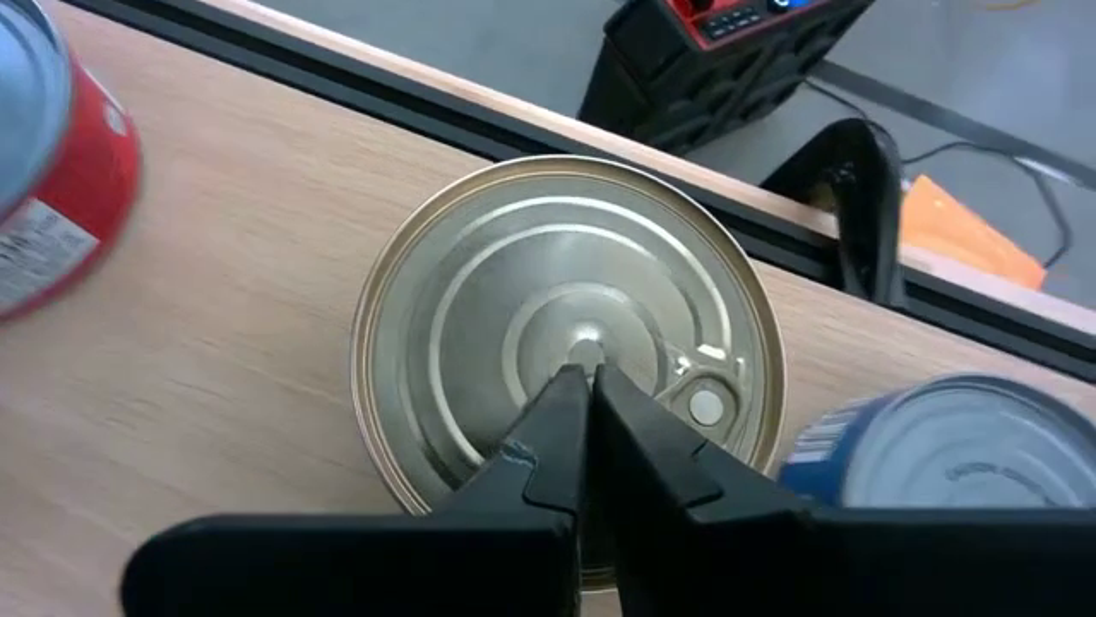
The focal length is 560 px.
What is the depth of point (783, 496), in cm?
6.2
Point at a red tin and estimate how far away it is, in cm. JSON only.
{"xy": [52, 155], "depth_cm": 11.0}
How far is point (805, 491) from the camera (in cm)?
12.5
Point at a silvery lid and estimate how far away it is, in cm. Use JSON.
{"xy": [514, 326], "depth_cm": 11.6}
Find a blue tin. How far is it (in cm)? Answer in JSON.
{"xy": [959, 455], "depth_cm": 11.8}
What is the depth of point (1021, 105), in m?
1.361
